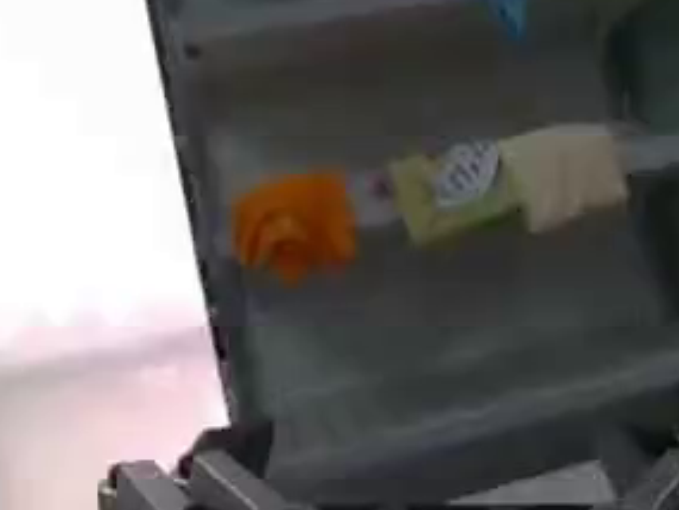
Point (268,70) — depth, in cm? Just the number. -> 148.5
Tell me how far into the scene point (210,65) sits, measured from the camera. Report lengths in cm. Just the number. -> 140.4
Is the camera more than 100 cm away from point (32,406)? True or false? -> true
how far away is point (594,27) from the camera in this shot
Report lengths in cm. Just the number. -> 159.3
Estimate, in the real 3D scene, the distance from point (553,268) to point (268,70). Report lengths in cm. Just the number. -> 71.1
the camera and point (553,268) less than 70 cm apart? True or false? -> false
